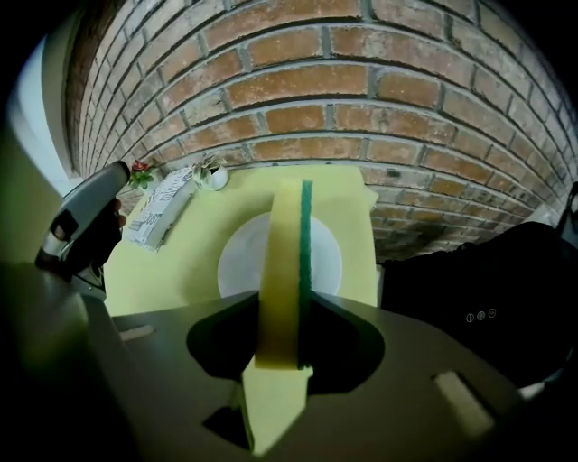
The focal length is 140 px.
Tell me the distance from the viewpoint to the spot at pixel [406, 175]. (Unit: mm) No need to be exact. About 231 millimeters
How far apart, point to point, are the spot at pixel [382, 201] and the spot at pixel [190, 155], in mm? No need to be exact. About 532 millimeters
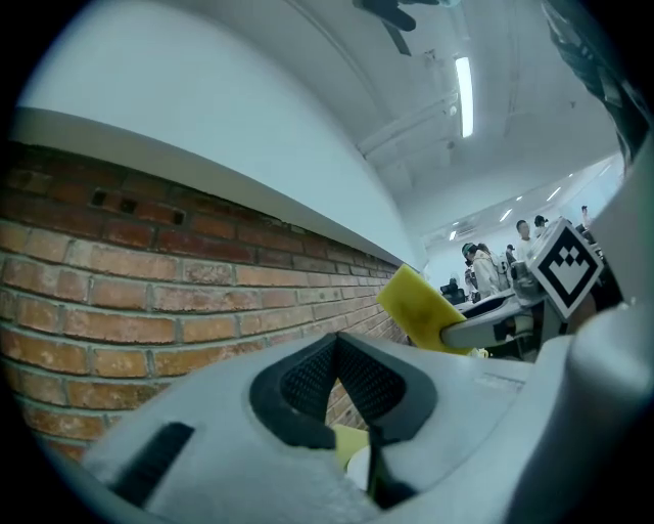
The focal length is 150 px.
Tell me the distance from the viewpoint to the spot at pixel [450, 204]. (Unit: mm) No need to be exact. About 2351 millimeters
How far apart, point to point, are the spot at pixel [407, 212] and the spot at pixel [450, 204], in mm? No need to be exact. About 839 millimeters
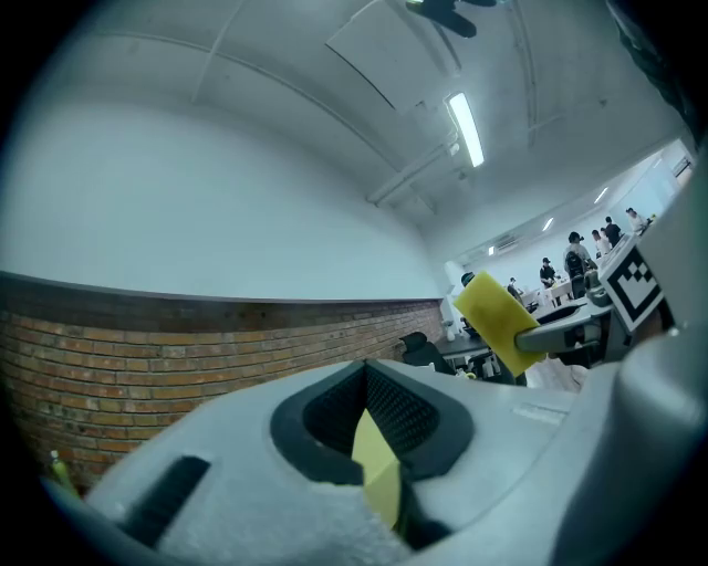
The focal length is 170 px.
Tell me the distance from the viewpoint to the spot at pixel [418, 293]. (Unit: mm) No need to be exact. About 2131 millimeters
How far apart, point to point, are the spot at pixel [482, 371] and the spot at pixel [418, 293], in mm? No need to be exact. About 1187 millimeters
